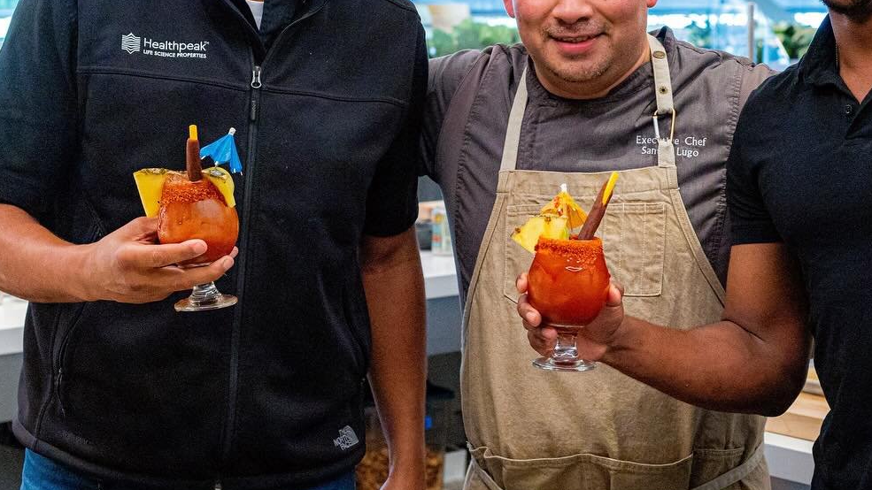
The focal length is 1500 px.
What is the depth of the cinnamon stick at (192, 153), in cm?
180.8
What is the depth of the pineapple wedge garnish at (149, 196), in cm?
183.1
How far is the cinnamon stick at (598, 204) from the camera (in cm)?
186.8
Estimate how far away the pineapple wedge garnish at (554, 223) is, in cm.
194.5
